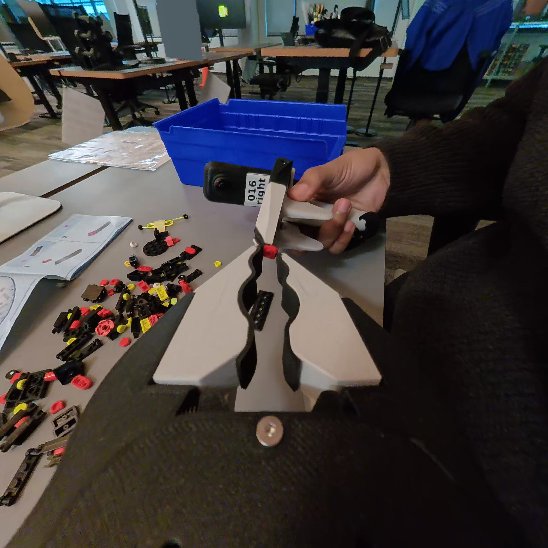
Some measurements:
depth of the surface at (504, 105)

Maybe 25.9 cm.

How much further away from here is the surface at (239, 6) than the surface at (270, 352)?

About 405.0 cm further away.

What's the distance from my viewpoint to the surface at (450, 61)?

It's roughly 167.9 cm from the lens.

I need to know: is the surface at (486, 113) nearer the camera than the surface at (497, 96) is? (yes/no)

yes

